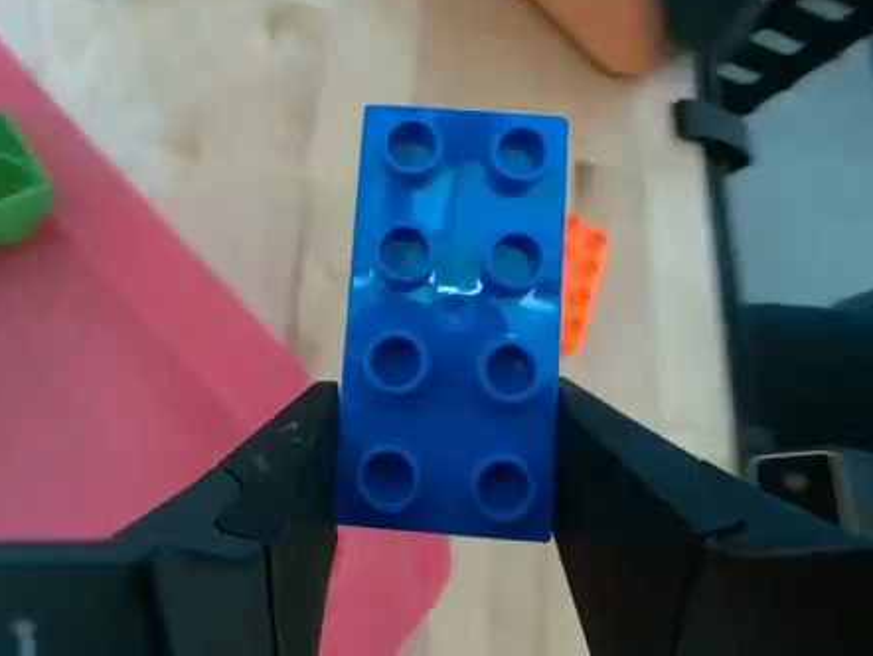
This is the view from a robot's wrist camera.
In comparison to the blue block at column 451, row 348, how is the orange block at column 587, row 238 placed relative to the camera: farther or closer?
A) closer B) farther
B
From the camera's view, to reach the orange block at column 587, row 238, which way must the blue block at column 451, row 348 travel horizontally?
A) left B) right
B
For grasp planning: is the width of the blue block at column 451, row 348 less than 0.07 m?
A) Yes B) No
A
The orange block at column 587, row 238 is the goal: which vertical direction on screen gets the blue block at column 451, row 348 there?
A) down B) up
B
